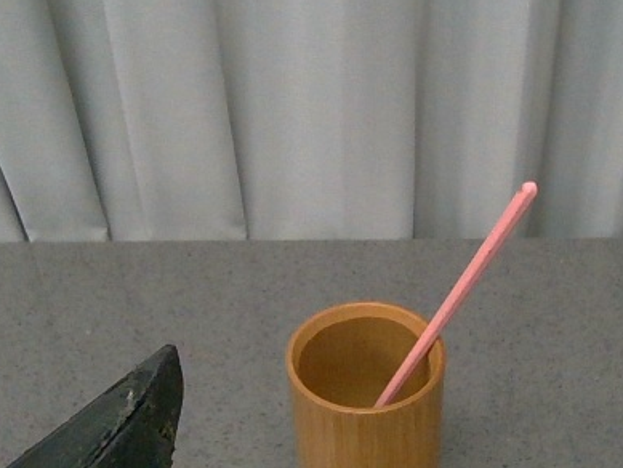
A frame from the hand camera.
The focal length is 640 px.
**Question:** Which is closer to the camera if you compare the chopstick and point 412,159?
**Answer:** chopstick

**Question:** What's the straight distance from point 365,178 over to point 492,47, in cm? Leave out the unit.
**Answer:** 16.9

**Question:** Is point 287,403 less than 30 cm from the camera? (yes/no)
**Answer:** no

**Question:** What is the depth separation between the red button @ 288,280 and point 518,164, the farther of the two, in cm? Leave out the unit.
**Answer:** not in view

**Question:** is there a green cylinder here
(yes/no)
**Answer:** no

**Question:** Locate the holder and estimate the distance from the camera (cm).
**Answer:** 364,454, 30.7 cm

